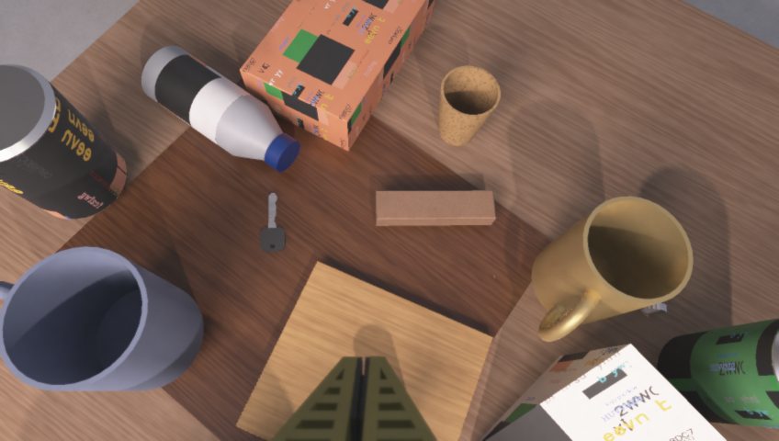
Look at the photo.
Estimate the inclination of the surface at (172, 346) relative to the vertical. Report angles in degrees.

about 0 deg

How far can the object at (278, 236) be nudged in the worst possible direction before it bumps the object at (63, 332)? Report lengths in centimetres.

about 7 centimeters

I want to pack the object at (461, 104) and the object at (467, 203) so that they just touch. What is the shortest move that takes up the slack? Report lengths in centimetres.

about 5 centimeters

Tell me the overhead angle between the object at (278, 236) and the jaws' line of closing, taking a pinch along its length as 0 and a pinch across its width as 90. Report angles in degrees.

about 86 deg

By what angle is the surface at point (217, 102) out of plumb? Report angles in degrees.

about 81 deg

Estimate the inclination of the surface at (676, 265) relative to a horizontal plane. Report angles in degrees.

about 90 deg

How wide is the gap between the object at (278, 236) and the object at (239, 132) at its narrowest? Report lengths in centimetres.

about 2 centimeters

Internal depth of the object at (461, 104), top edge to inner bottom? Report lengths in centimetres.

about 6 centimeters

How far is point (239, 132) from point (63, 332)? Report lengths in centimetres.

about 19 centimeters

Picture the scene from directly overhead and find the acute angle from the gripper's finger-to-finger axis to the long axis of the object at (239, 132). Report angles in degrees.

about 35 deg

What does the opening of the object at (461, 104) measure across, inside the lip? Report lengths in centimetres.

about 4 centimeters

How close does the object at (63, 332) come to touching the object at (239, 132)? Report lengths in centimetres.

about 11 centimeters

